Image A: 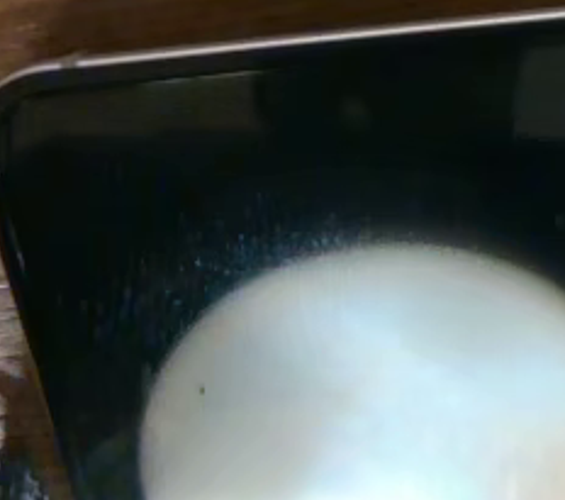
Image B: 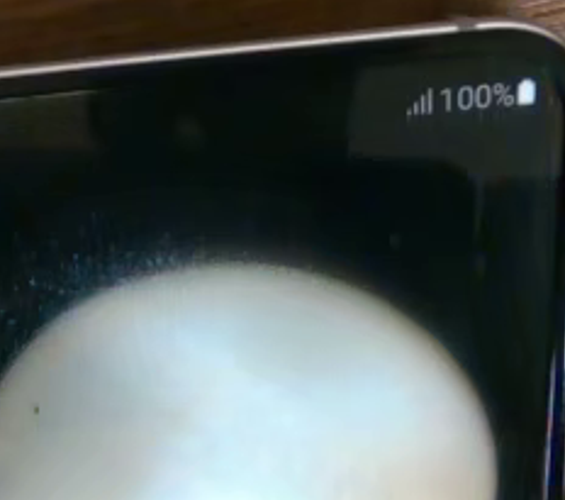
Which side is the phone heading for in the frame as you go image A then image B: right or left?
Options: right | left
left
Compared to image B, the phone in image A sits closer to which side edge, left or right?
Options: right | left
right
